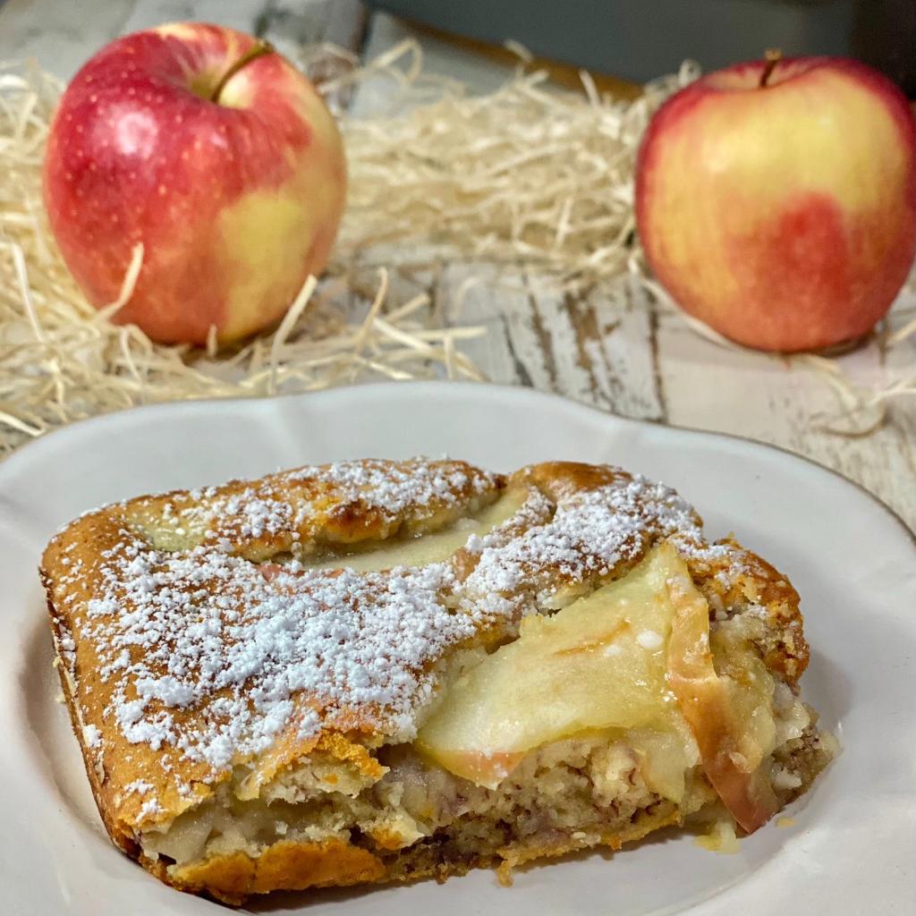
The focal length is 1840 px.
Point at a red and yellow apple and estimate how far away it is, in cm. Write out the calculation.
Location: (195, 180)
Edge pixels: (146, 31), (241, 336)
Span in the image = sqrt((241 - 146)^2 + (336 - 31)^2) = 319 px
True span ≈ 7.2 cm
Distance = focal length * true span / span in the image = 1840 * 7.2 / 319 = 41.5 cm
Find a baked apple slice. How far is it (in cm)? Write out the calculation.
Location: (619, 691)
Edge pixels: (446, 691), (770, 693)
Span in the image = sqrt((770 - 446)^2 + (693 - 691)^2) = 324 px
True span ≈ 5.0 cm
Distance = focal length * true span / span in the image = 1840 * 5.0 / 324 = 28.4 cm
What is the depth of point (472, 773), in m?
0.28
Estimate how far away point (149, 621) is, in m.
0.29
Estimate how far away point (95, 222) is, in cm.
41.1
